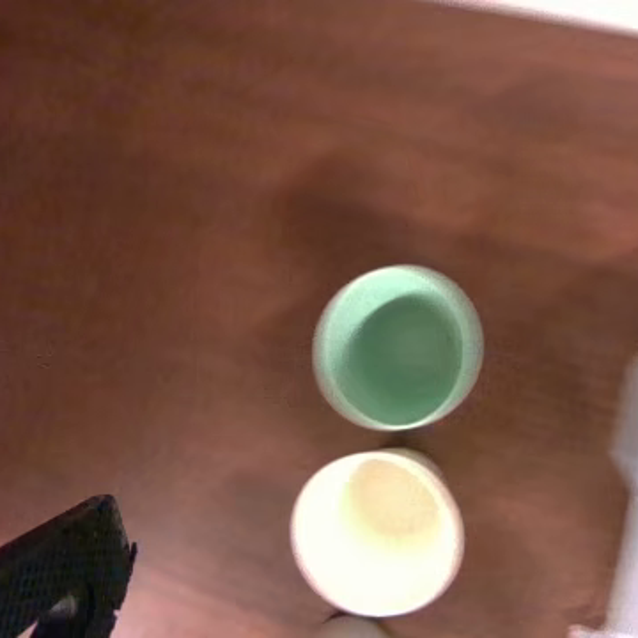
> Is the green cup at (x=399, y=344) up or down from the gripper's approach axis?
down
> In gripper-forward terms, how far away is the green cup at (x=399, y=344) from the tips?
24.4 centimeters
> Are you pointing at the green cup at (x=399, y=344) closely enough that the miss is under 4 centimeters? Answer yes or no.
no
